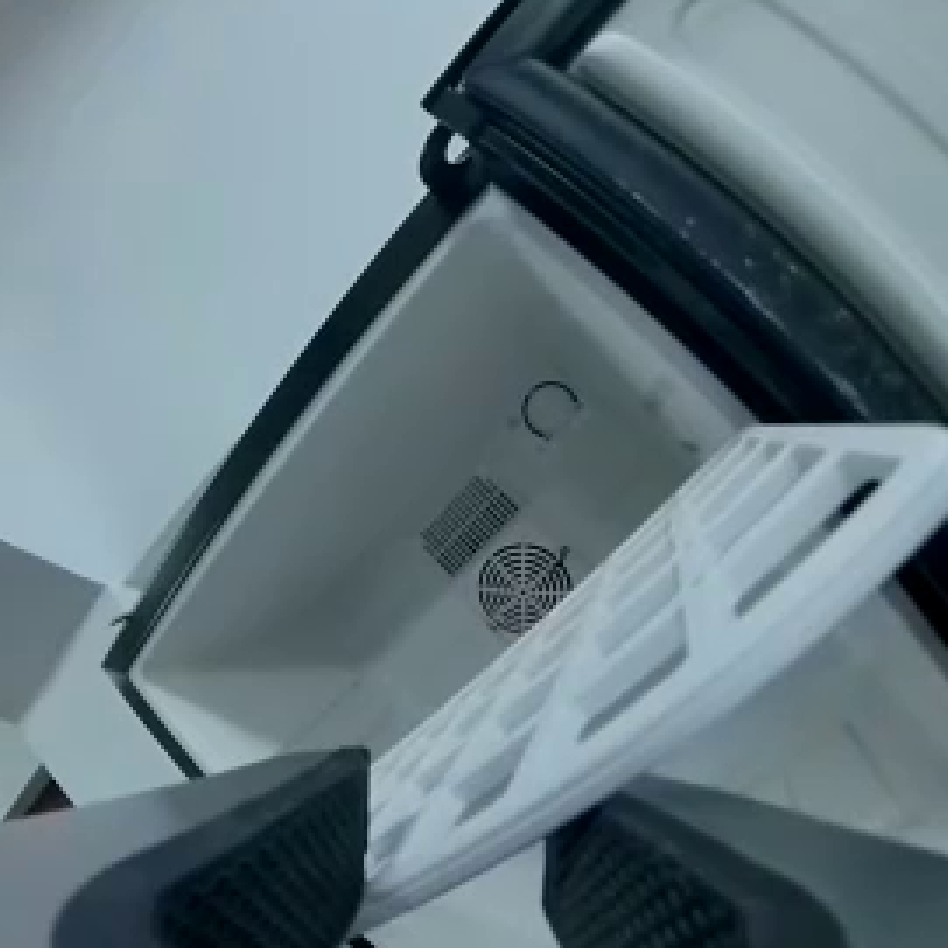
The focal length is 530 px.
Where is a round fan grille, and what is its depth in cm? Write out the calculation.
Pixel: (522, 582)
Edges: (480, 605), (561, 564)
Span in pixels = √((561 − 480)² + (605 − 564)²) = 91 px
Real span ≈ 7.6 cm
Distance = focal length × real span / span in pixels = 530 × 7.6 / 91 = 44.3 cm
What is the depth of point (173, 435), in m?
0.737
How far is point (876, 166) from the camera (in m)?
0.119
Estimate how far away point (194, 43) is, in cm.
75.5
